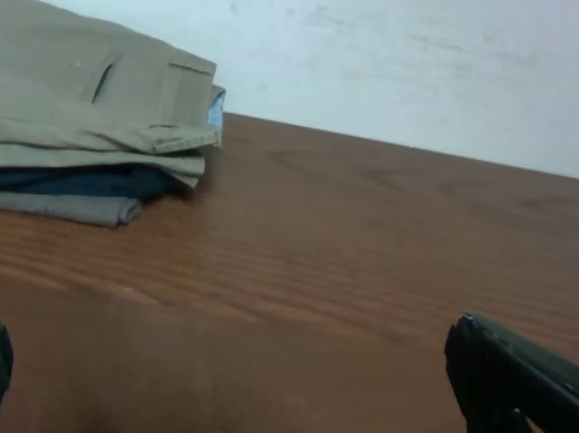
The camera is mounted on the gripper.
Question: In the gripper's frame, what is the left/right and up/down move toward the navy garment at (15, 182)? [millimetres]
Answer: Go 165 millimetres left and 87 millimetres down.

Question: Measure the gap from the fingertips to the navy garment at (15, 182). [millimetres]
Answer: Around 308 millimetres to the navy garment at (15, 182).

